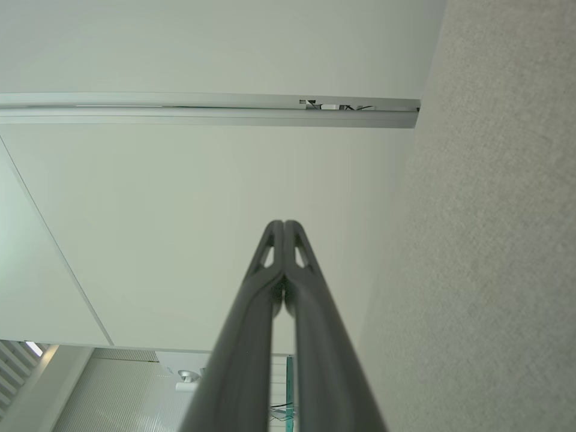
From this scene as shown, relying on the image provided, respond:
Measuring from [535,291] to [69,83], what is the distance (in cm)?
87.5

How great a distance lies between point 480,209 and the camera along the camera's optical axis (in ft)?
0.73

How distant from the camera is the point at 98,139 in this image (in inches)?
28.46

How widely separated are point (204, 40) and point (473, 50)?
1.716ft

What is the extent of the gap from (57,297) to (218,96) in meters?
1.02

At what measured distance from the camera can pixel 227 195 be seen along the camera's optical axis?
0.80 m

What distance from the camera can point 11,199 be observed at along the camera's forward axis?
33.01 inches

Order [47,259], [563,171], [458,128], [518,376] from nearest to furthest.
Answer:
[563,171] → [518,376] → [458,128] → [47,259]

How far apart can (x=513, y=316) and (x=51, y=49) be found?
88.6 centimetres

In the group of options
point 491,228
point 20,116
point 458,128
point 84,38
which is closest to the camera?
point 491,228

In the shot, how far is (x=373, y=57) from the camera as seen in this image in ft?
1.93

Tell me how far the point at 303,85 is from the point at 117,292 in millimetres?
970

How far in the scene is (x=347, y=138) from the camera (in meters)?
0.69

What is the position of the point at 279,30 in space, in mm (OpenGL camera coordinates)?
(-16, 365, -570)

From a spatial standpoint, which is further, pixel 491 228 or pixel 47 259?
pixel 47 259

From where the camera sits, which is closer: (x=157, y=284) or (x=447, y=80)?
(x=447, y=80)

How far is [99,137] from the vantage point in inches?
28.30

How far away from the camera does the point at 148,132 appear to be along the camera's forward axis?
707 mm

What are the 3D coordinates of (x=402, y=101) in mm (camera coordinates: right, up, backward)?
(249, 251, -636)

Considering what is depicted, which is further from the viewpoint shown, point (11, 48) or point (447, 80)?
point (11, 48)

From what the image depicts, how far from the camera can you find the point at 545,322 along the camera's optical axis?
6.38 inches

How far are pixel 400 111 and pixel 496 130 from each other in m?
0.49

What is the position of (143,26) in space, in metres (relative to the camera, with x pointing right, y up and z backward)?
(-0.290, 0.381, -0.576)
